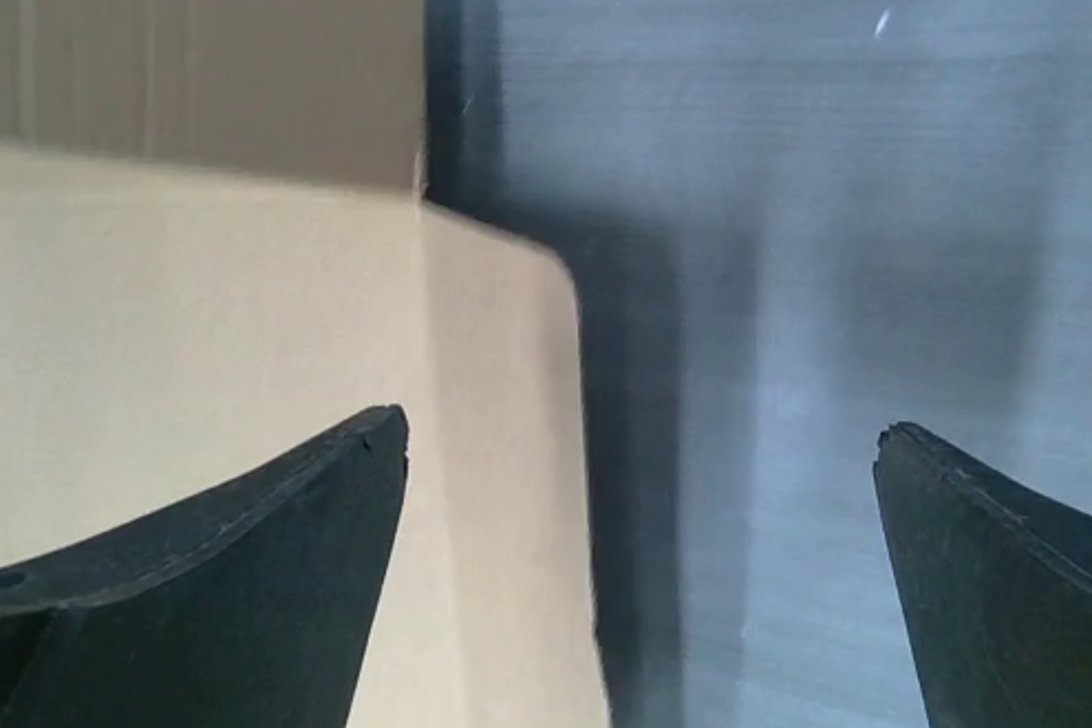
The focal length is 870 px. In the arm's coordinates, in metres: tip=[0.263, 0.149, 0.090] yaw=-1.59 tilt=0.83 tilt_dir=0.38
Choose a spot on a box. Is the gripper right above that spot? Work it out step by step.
Box: pixel (201, 263)
Where the gripper would land: (759, 364)
Offset right in the image: about -0.190 m
Offset up in the image: about 0.020 m
Image right, in the arm's axes = (cos(yaw), sin(yaw)) = (cos(-1.59), sin(-1.59)) = (-0.019, -1.000)
Image up, in the arm's axes = (-sin(yaw), cos(yaw)) = (1.000, -0.019)
Move = offset right * image right + offset up * image up = -0.190 * (-0.019, -1.000) + 0.020 * (1.000, -0.019) = (0.024, 0.190) m
New position = tip + move = (0.263, 0.149) + (0.024, 0.190) = (0.287, 0.339) m
Length of the move = sqrt(0.024^2 + 0.190^2) = 0.192 m
Lined up (within 0.02 m)? 0.192 >= 0.02, so no
